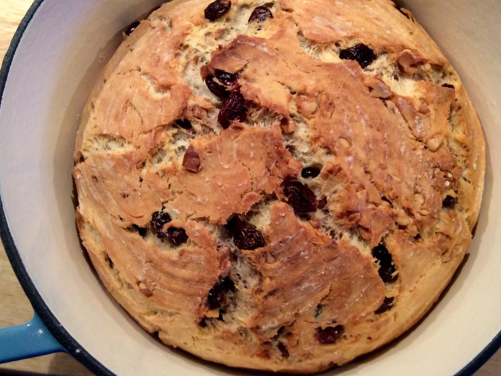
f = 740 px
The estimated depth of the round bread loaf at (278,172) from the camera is 0.37 m.
